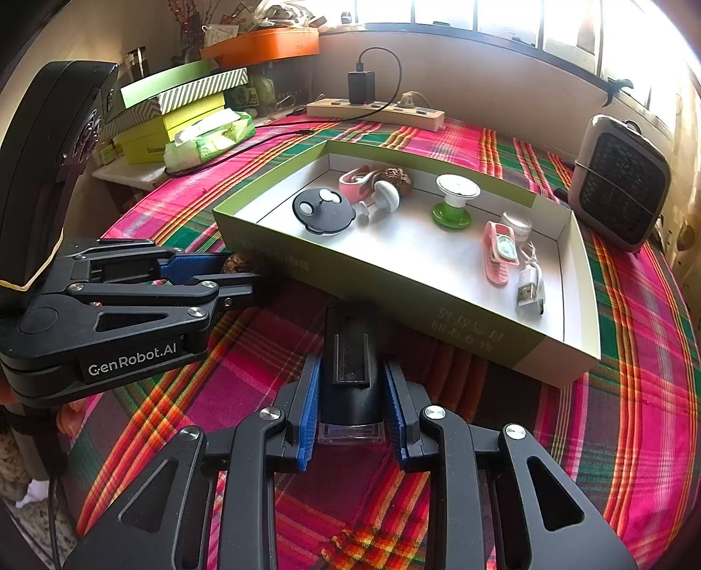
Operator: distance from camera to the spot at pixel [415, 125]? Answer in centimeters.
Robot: Approximately 37.1 cm.
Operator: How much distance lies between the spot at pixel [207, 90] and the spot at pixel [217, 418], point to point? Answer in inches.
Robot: Just about 19.6 in.
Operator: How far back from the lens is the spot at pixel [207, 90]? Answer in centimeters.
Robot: About 32.1 cm from the camera.
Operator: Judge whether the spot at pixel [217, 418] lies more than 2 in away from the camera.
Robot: yes
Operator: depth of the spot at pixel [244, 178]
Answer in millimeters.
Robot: It's 269 mm away.
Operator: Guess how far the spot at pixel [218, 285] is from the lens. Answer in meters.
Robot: About 0.119 m.
